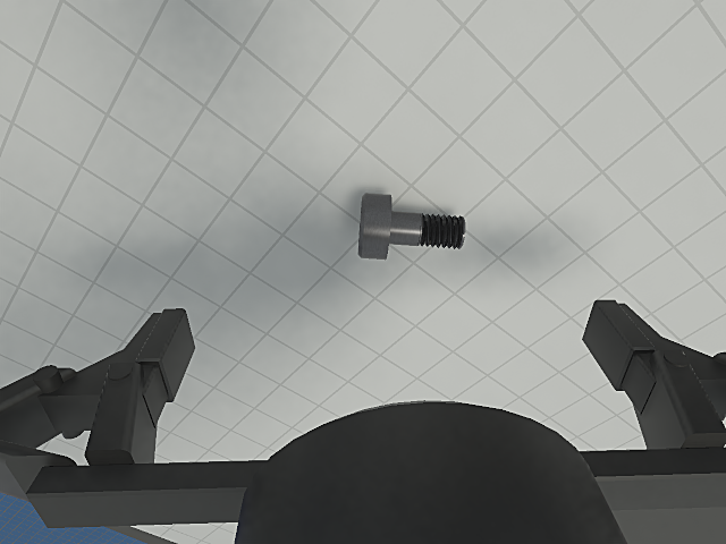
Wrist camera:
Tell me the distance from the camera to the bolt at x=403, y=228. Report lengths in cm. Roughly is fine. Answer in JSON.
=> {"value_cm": 16}
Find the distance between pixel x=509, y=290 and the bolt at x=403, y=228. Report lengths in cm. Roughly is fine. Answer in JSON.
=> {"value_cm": 6}
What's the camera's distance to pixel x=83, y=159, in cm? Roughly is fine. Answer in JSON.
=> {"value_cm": 16}
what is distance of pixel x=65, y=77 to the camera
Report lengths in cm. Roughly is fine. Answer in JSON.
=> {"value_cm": 15}
